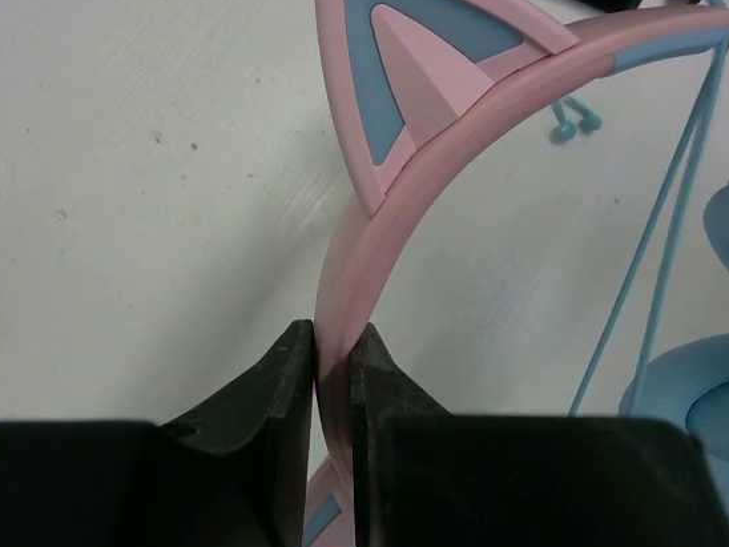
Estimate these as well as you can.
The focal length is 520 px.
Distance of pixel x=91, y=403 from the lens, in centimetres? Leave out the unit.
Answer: 37.8
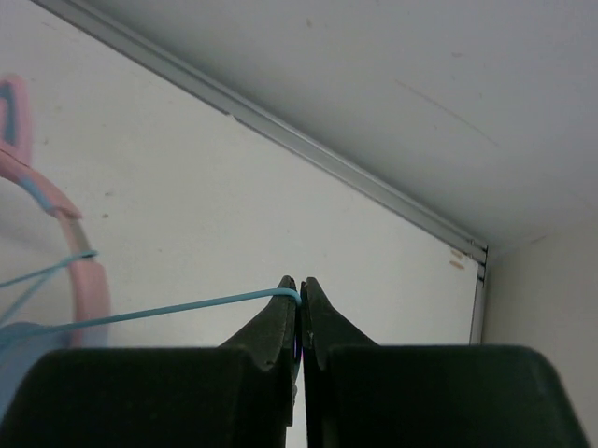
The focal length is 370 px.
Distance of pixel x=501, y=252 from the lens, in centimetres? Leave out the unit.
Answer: 66.9
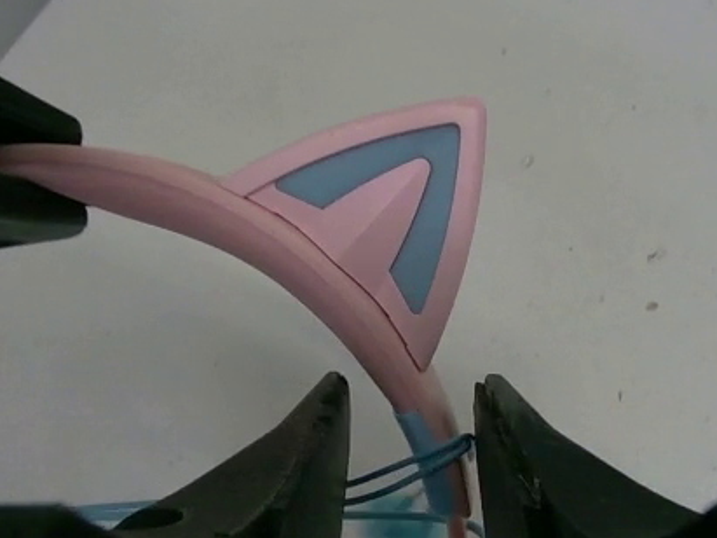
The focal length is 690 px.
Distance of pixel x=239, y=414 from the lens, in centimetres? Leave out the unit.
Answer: 38.5
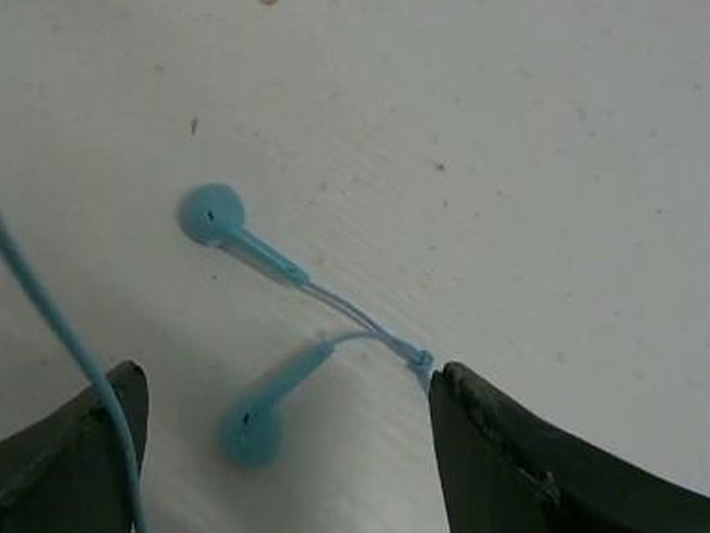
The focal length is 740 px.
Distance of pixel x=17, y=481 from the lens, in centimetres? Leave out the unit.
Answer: 8.5
